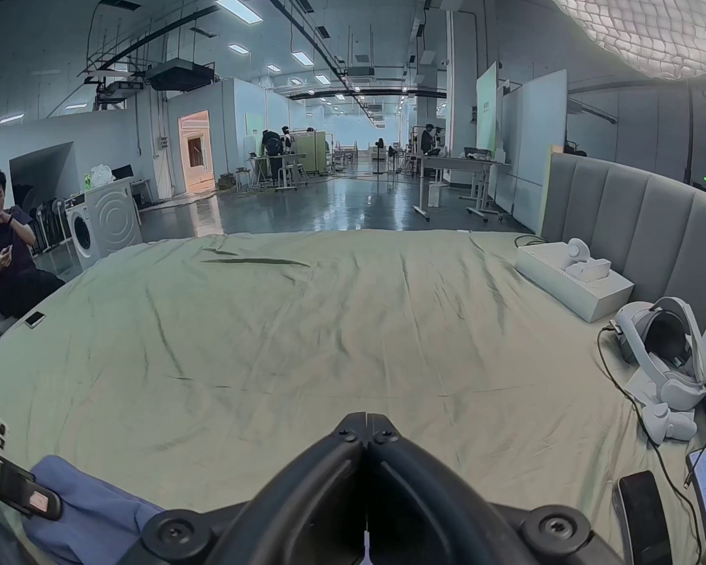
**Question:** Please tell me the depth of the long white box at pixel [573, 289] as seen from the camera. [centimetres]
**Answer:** 49.3 cm

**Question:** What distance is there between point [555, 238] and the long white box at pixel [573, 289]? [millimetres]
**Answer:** 472 mm

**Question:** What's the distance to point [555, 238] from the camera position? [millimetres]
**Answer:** 845 mm

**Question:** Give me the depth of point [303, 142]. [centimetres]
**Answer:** 610.7 cm

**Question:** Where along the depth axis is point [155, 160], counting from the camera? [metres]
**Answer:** 5.579 m

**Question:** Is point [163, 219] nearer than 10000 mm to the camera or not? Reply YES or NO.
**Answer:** YES

